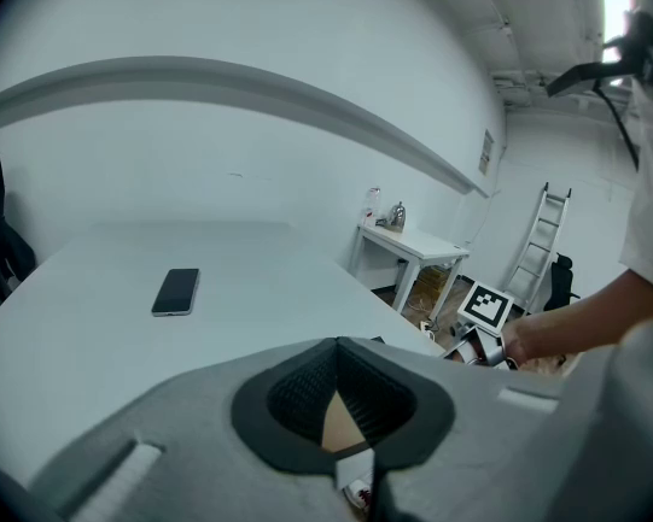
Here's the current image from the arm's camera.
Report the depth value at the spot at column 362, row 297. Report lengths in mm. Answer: 495 mm or so.
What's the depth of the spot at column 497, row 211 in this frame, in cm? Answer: Depth: 233 cm.
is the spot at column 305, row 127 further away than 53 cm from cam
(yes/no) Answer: Yes.
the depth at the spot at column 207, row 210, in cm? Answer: It's roughly 90 cm from the lens.
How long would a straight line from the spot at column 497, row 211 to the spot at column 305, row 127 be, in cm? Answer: 337 cm
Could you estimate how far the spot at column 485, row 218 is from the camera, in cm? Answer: I'd estimate 255 cm.
